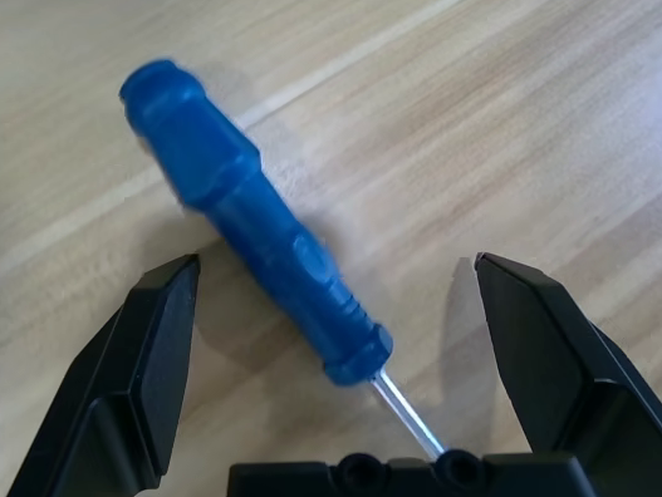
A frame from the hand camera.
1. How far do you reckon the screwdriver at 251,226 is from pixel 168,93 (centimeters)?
Approximately 3.6 centimeters.
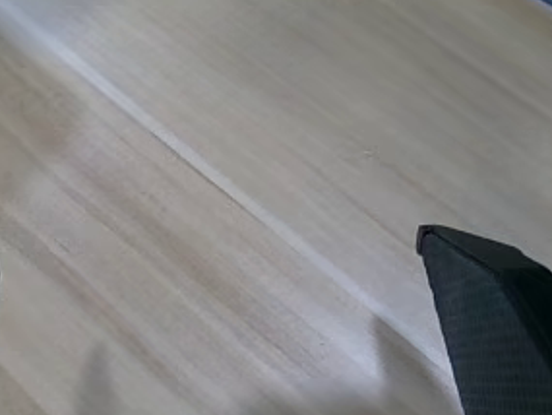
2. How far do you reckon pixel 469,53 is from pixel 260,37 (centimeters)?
Approximately 5.8 centimeters.
